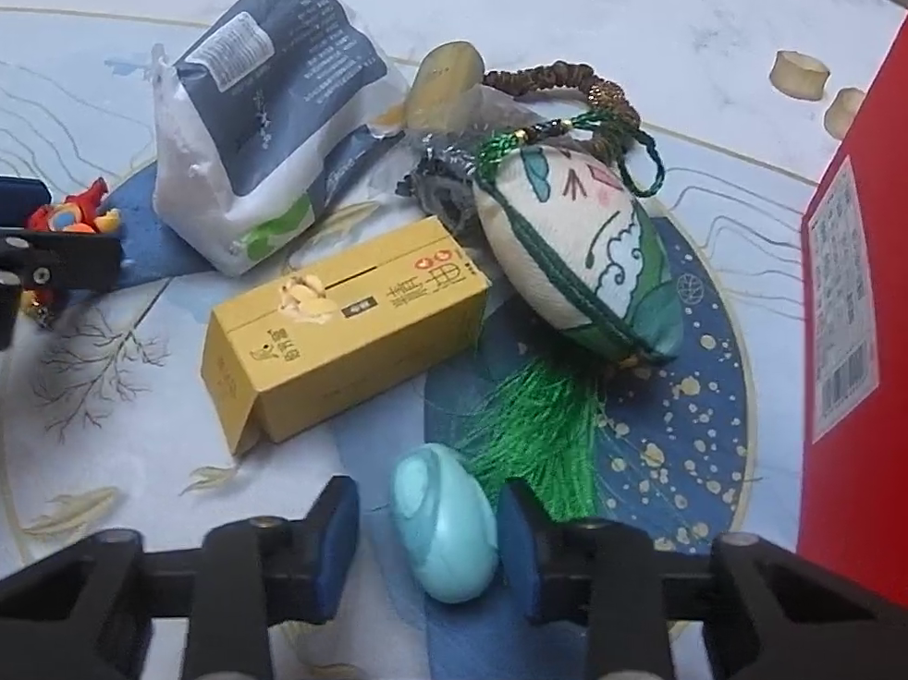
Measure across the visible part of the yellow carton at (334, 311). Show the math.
Physical span ≈ 3.8 cm
Edge pixels: (314, 264), (372, 397)
Span in the image = √((372 - 314)² + (397 - 264)²) = 145 px
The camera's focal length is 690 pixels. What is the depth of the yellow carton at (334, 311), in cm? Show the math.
Distance = focal length × physical span / span in the image = 690 × 3.8 / 145 = 18.1 cm
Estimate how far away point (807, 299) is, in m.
0.217
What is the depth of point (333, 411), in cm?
18.0
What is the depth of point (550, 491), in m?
0.171
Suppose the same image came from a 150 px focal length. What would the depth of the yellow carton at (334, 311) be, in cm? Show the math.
Distance = focal length × physical span / span in the image = 150 × 3.8 / 145 = 3.9 cm
